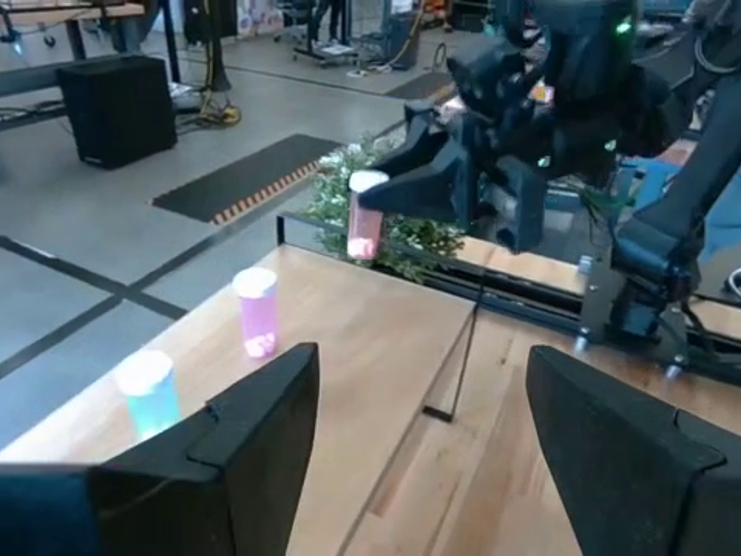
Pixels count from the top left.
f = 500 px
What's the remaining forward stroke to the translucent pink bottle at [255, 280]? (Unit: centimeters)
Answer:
21.5 cm
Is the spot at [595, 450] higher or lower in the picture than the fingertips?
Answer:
lower
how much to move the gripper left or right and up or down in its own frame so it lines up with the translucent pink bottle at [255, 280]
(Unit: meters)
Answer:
left 0.099 m, then down 0.057 m
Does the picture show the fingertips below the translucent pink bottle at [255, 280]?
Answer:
yes
